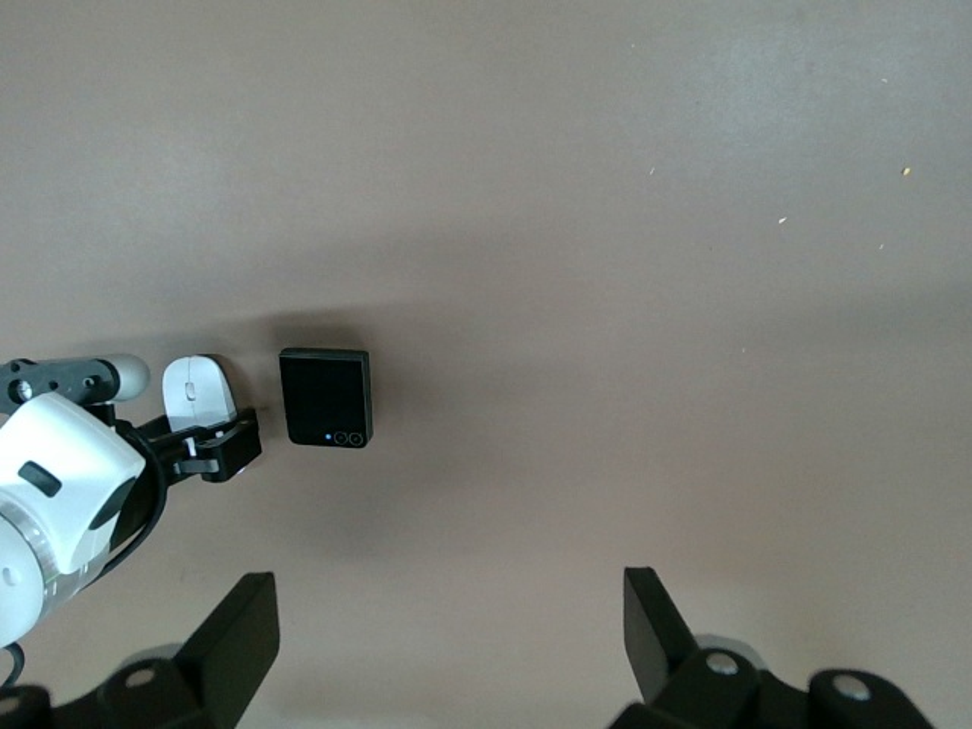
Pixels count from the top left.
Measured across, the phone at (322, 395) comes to 7.5 cm.
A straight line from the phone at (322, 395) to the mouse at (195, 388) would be 11.0 cm long.
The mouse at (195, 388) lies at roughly 49.4 cm from the camera.
